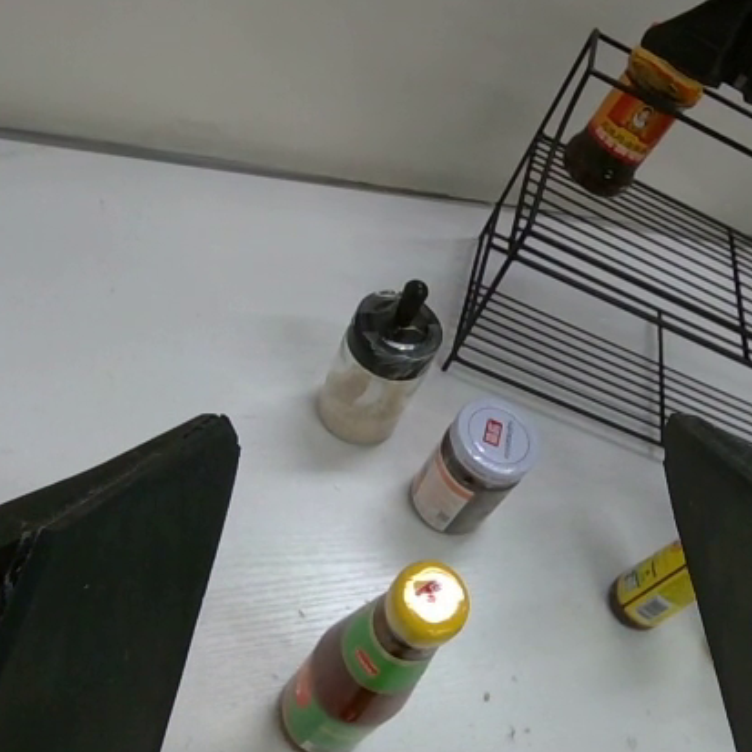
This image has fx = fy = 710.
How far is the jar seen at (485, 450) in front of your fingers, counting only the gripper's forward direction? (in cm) approximately 15.9 centimetres
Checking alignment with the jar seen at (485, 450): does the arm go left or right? right
